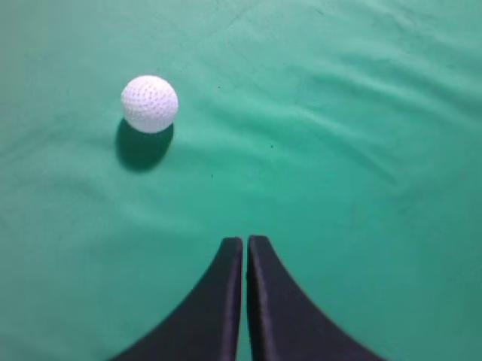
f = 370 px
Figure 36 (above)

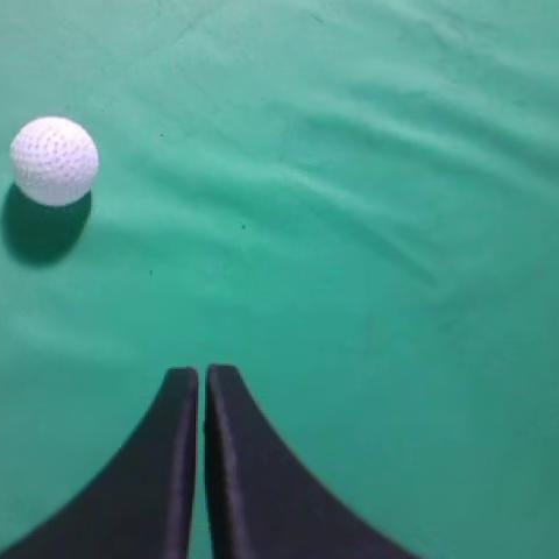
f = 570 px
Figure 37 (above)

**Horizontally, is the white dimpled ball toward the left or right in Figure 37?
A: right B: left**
B

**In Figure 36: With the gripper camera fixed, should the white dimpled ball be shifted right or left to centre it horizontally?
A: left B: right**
B

